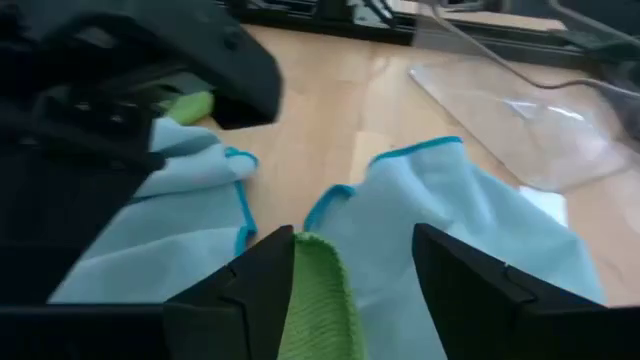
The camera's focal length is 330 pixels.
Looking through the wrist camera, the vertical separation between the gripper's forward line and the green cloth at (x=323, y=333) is 87 mm down.
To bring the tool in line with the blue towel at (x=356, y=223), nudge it right.
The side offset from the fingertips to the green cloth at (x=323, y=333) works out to 10 mm left.
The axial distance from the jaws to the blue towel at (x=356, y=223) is 90 mm.
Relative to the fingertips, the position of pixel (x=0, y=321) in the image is lower.
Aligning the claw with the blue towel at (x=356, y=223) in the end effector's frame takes 12 mm right and 42 mm down.
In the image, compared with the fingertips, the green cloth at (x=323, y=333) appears lower.
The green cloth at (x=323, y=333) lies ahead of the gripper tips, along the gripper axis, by 43 mm.
